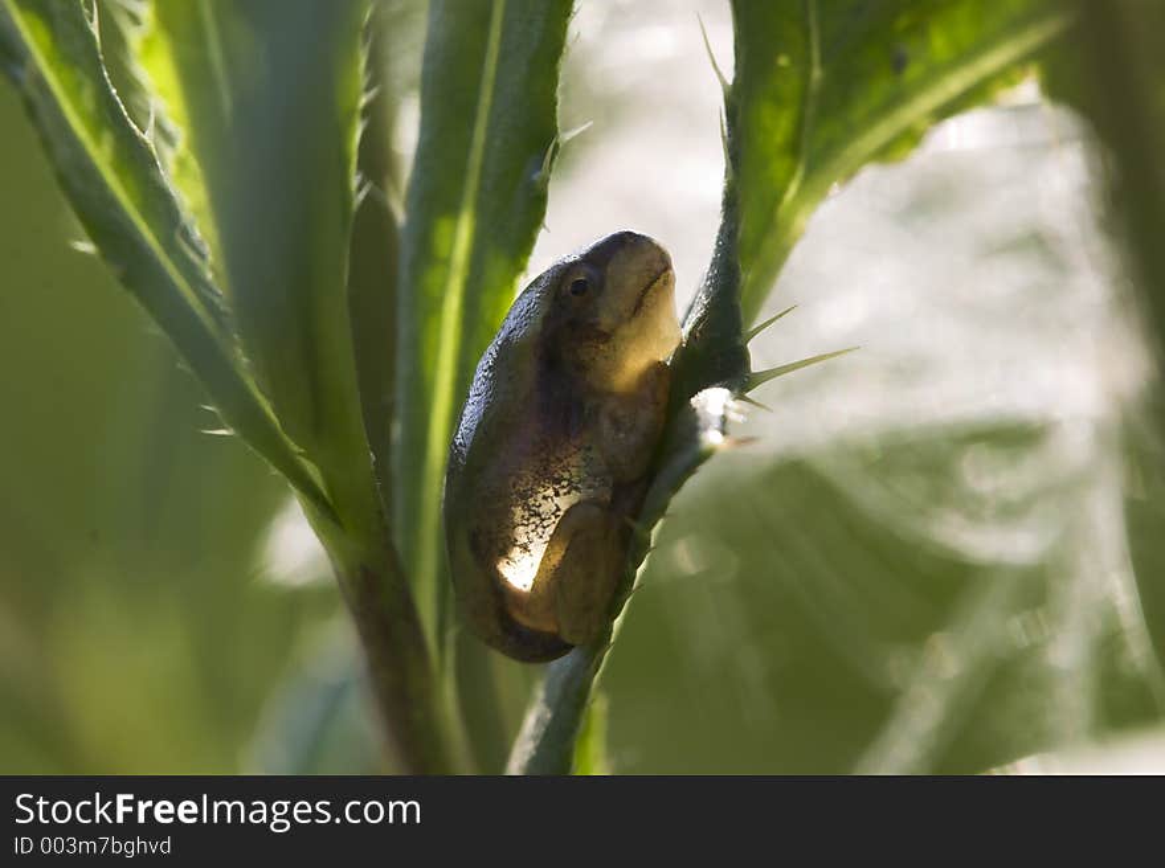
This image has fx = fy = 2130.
[INFO] the frog at (559, 449) grip opening: 0.4 inches
[INFO] the frog at (559, 449) overall length: 0.9 inches
[INFO] spatial distance the thorn at (791, 368) to the frog at (559, 449): 0.9 inches
